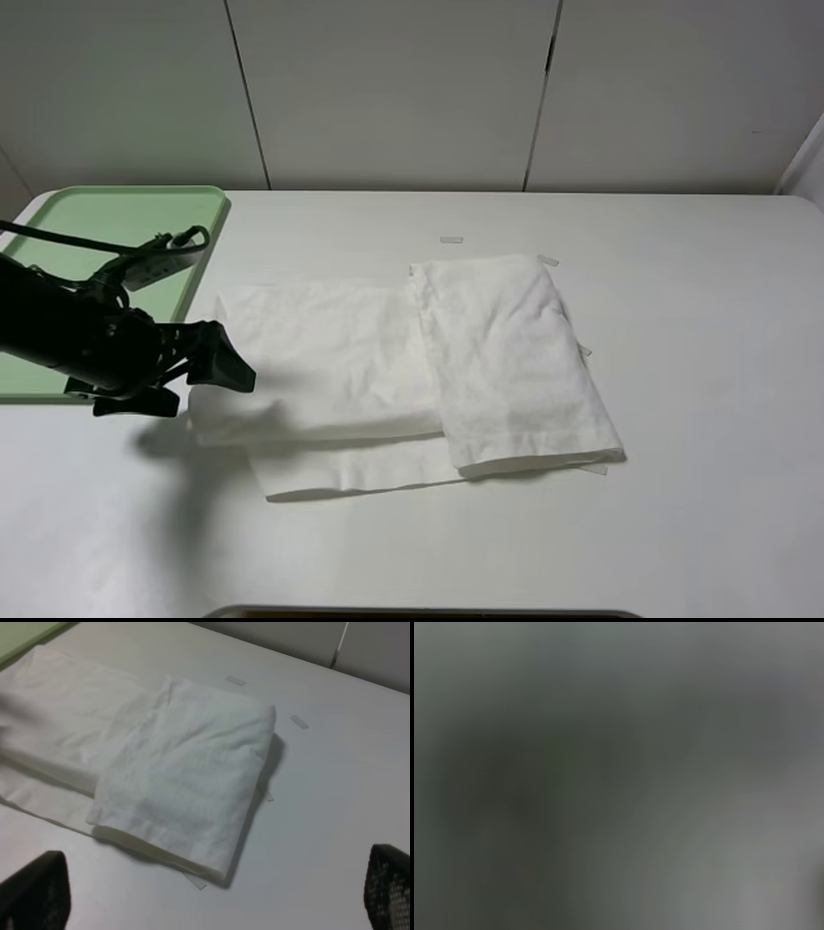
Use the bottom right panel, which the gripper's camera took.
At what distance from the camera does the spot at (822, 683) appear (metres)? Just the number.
0.131
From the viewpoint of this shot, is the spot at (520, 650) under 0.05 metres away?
No
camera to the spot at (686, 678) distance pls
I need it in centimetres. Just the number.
12.3
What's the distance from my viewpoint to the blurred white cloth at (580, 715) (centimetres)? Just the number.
11.7
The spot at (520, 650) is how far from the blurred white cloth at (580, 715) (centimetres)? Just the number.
1.5
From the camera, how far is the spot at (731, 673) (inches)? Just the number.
4.9
